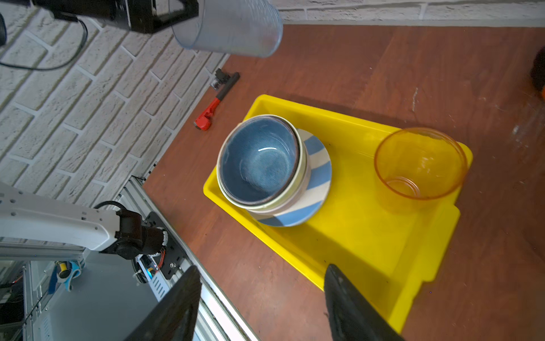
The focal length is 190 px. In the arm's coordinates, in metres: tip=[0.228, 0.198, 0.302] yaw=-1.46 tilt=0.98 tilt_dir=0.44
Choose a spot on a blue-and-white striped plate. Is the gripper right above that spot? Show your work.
Blue-and-white striped plate: pixel (317, 176)
Spot straight below the gripper: (332, 264)
Error right in the image ≈ -0.001 m
Error up in the image ≈ 0.143 m
Image right, in the arm's axes = (cos(yaw), sin(yaw)) = (cos(-1.46), sin(-1.46)) = (0.111, -0.994)
Image up, in the arm's axes = (-sin(yaw), cos(yaw)) = (0.994, 0.111)
Move = error right × image right + error up × image up = -0.001 × (0.111, -0.994) + 0.143 × (0.994, 0.111) = (0.142, 0.017) m
Goal = tip + move = (0.228, 0.198) + (0.142, 0.017) = (0.370, 0.215) m
Distance to move = √(0.142² + 0.017²) = 0.143 m
Lined up (within 0.02 m)? 0.143 ≥ 0.02, so no
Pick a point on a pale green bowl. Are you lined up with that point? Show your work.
Pale green bowl: pixel (299, 168)
Spot straight below the gripper: (332, 264)
Error right in the image ≈ -0.011 m
Error up in the image ≈ 0.122 m
Image right, in the arm's axes = (cos(yaw), sin(yaw)) = (cos(-1.46), sin(-1.46)) = (0.111, -0.994)
Image up, in the arm's axes = (-sin(yaw), cos(yaw)) = (0.994, 0.111)
Move = error right × image right + error up × image up = -0.011 × (0.111, -0.994) + 0.122 × (0.994, 0.111) = (0.120, 0.024) m
Goal = tip + move = (0.228, 0.198) + (0.120, 0.024) = (0.348, 0.222) m
Distance to move = √(0.120² + 0.024²) = 0.122 m
Lined up (within 0.02 m)? 0.122 ≥ 0.02, so no
